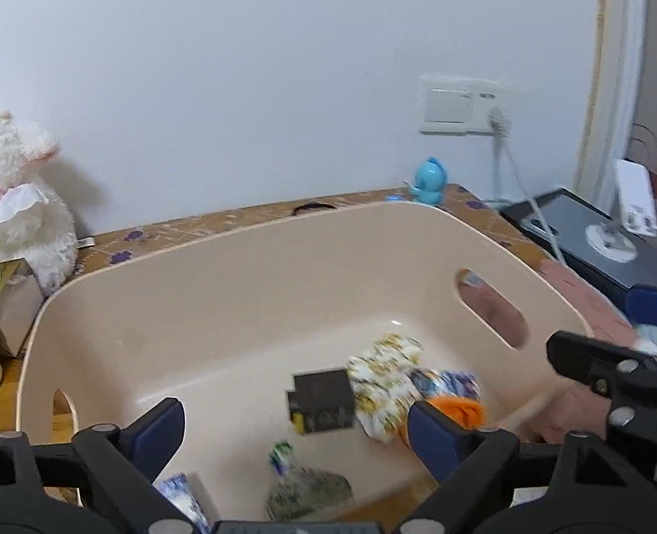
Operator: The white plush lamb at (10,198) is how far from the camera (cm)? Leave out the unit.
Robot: 36.0
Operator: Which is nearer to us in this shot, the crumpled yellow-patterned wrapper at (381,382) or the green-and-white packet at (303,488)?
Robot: green-and-white packet
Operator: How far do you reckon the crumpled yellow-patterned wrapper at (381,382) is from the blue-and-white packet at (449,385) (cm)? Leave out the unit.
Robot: 5.0
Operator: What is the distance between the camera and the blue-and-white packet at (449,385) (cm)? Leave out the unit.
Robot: 28.7
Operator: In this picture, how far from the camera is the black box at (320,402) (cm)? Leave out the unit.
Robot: 27.2
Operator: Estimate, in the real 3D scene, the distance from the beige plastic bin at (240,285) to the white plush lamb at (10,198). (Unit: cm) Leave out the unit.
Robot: 29.2
